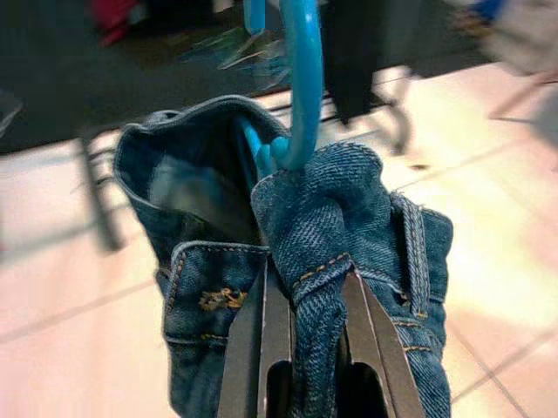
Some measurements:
The spot at pixel (399, 342) is how far from the camera?

around 7.2 centimeters

Is the spot at pixel (176, 232) in excess of 10 centimeters from the lens? (Y/N)

Y

Estimate the true distance between the spot at pixel (399, 342) and the spot at pixel (296, 352).

around 2.1 centimeters

dist the spot at pixel (176, 232) to the spot at pixel (276, 144)?

around 8.6 centimeters

Between the spot at pixel (177, 401) and the spot at pixel (276, 144), which is nearer the lens?

the spot at pixel (276, 144)

